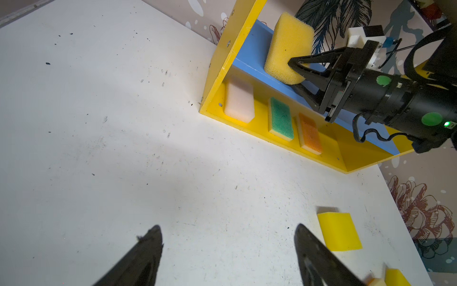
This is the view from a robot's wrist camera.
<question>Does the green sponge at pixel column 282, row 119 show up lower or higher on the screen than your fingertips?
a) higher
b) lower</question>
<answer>a</answer>
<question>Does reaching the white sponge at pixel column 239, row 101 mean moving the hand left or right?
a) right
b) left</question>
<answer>a</answer>
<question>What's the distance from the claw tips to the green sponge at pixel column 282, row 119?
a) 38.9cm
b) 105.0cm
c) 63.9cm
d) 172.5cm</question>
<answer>a</answer>
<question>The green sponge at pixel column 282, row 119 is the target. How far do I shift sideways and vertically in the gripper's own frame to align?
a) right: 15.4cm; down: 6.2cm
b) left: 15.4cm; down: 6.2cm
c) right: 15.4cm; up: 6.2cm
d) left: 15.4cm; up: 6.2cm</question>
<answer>a</answer>
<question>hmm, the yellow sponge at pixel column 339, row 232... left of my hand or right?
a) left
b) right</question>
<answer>b</answer>
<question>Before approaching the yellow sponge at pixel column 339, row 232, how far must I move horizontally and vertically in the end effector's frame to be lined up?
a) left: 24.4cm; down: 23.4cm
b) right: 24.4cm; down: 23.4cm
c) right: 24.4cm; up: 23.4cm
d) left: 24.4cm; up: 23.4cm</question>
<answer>b</answer>
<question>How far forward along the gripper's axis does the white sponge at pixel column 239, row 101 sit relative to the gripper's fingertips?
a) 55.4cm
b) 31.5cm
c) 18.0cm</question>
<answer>b</answer>
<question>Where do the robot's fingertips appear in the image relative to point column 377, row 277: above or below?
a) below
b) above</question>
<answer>b</answer>
